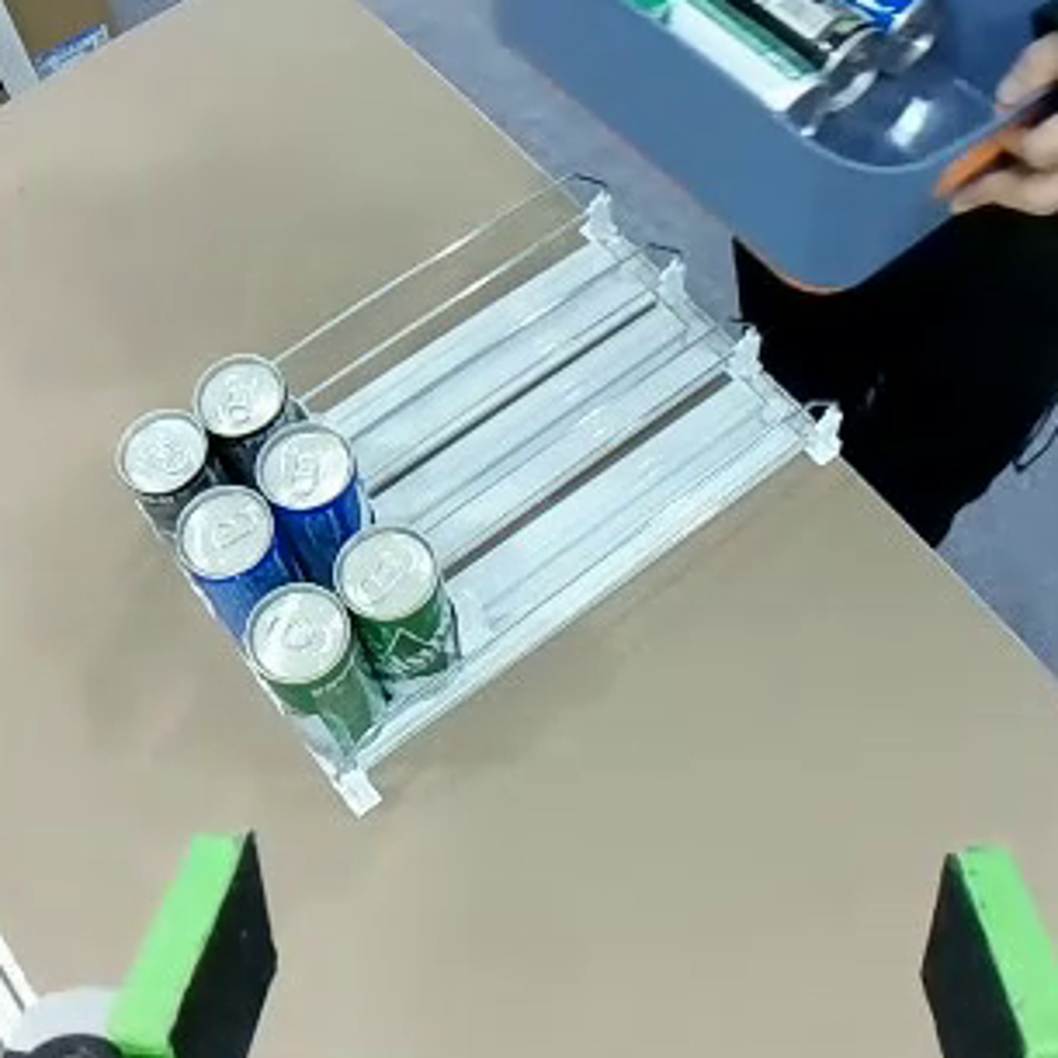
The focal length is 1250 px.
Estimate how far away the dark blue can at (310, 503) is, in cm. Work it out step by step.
Physical size ≈ 4.7 cm
Edges: (275, 519), (358, 483)
Size in pixels = √((358 − 275)² + (519 − 483)²) = 90 px
Distance = focal length × physical size ÷ size in pixels = 1250 × 4.7 ÷ 90 = 65.3 cm
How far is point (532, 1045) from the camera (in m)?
0.637
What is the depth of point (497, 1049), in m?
0.636
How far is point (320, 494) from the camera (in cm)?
62.7
